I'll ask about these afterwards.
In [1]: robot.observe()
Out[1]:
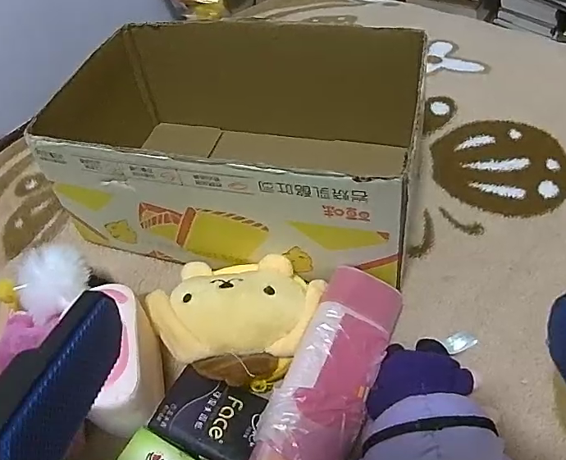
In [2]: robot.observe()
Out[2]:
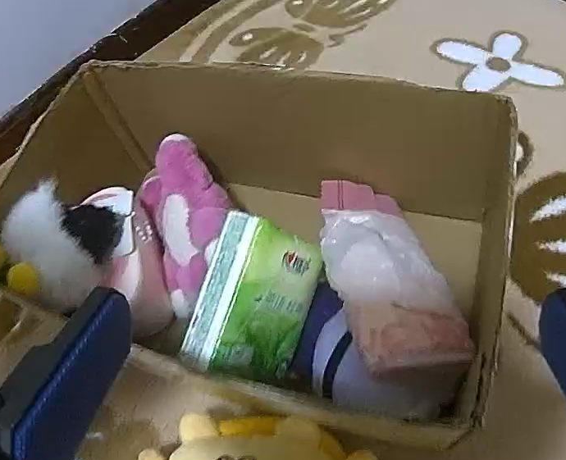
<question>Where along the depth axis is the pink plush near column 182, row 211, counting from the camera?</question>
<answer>27.6 cm</answer>
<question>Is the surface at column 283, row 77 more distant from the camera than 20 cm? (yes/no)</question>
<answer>Yes</answer>
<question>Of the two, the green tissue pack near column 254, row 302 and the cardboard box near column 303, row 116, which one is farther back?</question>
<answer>The cardboard box</answer>
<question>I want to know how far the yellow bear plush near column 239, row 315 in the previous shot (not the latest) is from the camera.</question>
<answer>27.6 cm</answer>
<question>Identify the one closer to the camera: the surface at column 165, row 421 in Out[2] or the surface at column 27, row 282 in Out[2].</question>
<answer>The surface at column 27, row 282 in Out[2]</answer>
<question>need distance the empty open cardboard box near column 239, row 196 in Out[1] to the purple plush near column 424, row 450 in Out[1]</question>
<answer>15.9 cm</answer>
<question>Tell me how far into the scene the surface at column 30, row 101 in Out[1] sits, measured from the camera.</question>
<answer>117.3 cm</answer>
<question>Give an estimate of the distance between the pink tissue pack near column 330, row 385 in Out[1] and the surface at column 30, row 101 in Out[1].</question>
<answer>121.1 cm</answer>
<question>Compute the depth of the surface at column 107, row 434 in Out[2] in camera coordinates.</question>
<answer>27.2 cm</answer>
